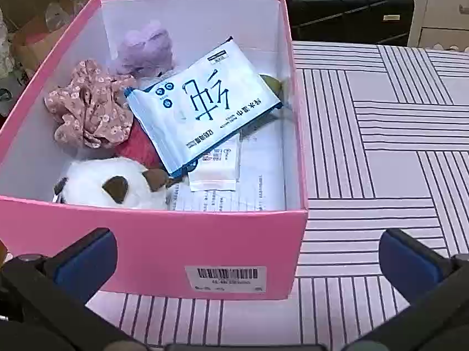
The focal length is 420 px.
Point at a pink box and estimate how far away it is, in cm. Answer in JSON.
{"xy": [21, 167], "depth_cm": 26.8}
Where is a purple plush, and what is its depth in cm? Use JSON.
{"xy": [144, 52], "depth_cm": 36.0}
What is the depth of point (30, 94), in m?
0.281
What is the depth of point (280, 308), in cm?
26.8
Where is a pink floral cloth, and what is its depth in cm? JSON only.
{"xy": [92, 110], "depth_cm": 31.6}
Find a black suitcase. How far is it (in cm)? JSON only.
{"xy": [360, 12], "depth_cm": 94.8}
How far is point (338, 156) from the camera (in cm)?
37.4
